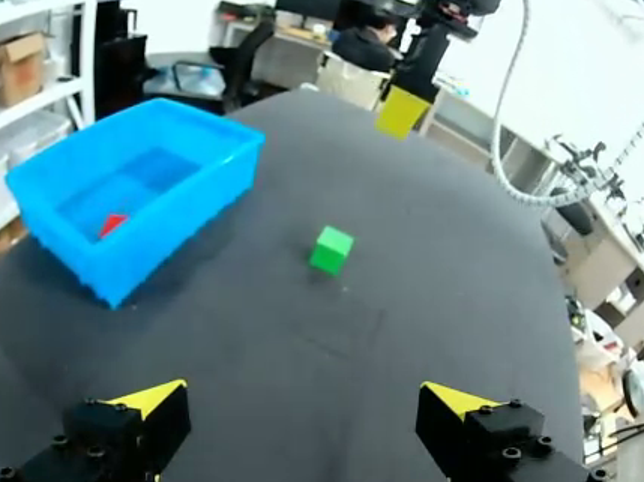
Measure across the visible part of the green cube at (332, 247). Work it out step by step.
Actual span ≈ 4.0 cm
Edge pixels: (322, 271), (339, 232)
Span in pixels = √((339 − 322)² + (271 − 232)²) = 43 px
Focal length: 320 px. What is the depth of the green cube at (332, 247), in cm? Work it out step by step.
Distance from the camera = focal length × actual span / span in pixels = 320 × 4.0 / 43 = 29.8 cm
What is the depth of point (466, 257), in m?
0.402
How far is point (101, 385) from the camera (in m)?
0.176
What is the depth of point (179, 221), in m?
0.255
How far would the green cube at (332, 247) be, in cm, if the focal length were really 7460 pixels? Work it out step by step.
Distance from the camera = focal length × actual span / span in pixels = 7460 × 4.0 / 43 = 694.0 cm
